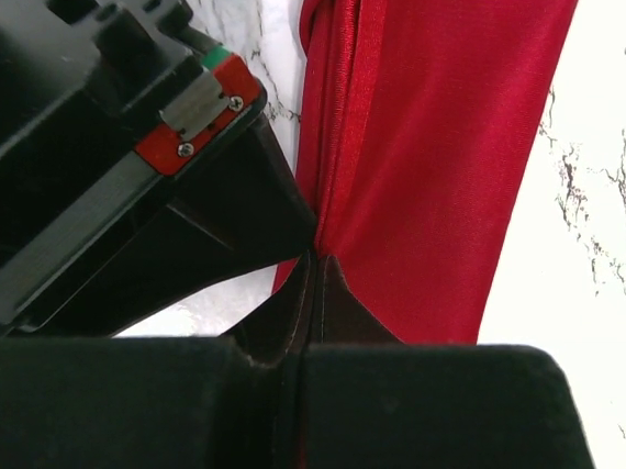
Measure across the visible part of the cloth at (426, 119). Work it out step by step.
Real size ≈ 8.4 cm
Edges: (305, 83), (529, 151)
Size in pixels = √((529 - 305)² + (151 - 83)²) = 234 px
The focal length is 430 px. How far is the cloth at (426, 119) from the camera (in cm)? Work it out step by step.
Depth = focal length × real size / size in pixels = 430 × 8.4 / 234 = 15.4 cm
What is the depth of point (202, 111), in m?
0.061
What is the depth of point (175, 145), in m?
0.060
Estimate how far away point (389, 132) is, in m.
0.149
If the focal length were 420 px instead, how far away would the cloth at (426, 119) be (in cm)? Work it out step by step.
Depth = focal length × real size / size in pixels = 420 × 8.4 / 234 = 15.1 cm
